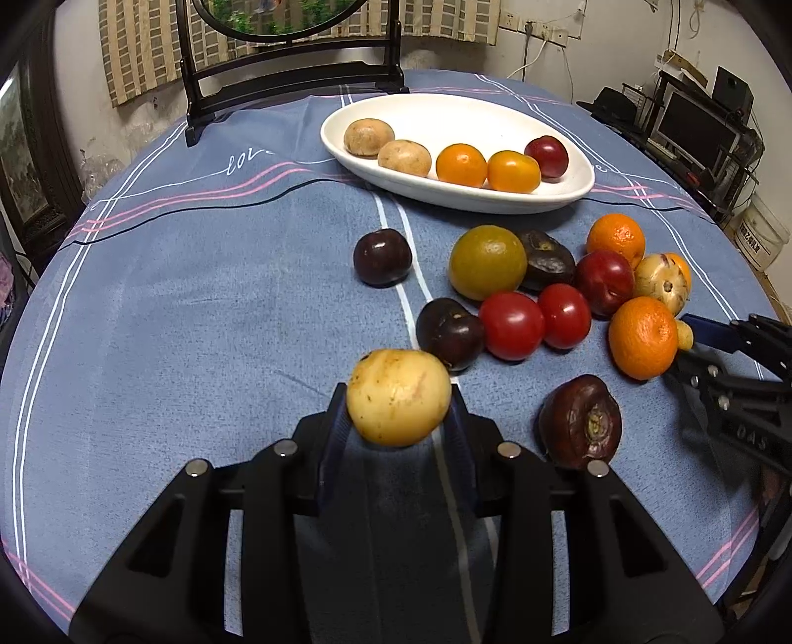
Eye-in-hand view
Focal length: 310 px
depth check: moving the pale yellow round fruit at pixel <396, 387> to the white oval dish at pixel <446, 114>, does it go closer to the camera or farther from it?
farther
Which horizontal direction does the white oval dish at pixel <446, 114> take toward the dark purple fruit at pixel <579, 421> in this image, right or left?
right
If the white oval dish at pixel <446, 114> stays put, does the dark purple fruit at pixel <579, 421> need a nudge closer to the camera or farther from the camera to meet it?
farther
